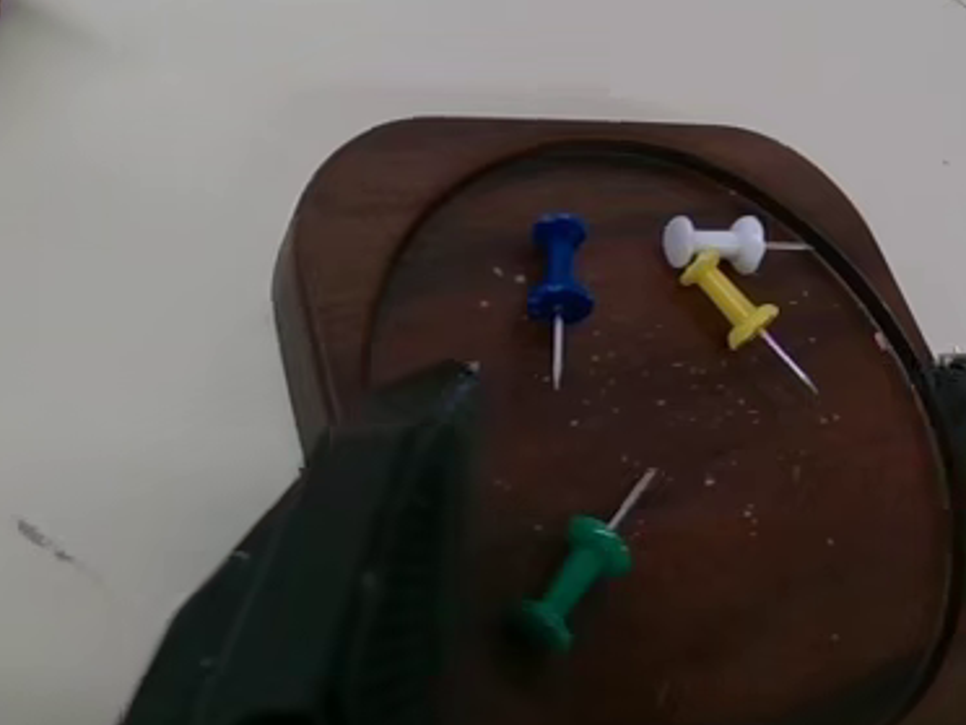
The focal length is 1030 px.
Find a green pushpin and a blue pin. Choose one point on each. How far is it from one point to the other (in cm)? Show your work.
Green pushpin: pixel (601, 554), depth ≈ 12.1 cm
Blue pin: pixel (559, 300), depth ≈ 13.9 cm
Offset in the image plane ≈ 3.1 cm
Depth offset = 13.9 − 12.1 = 1.8 cm
Straight-line distance = √(offset in the image plane² + depth offset²) = √(3.1² + 1.8²) = 3.6 cm
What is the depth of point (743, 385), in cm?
15.2
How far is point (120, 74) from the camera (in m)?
0.134
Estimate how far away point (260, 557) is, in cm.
6.8
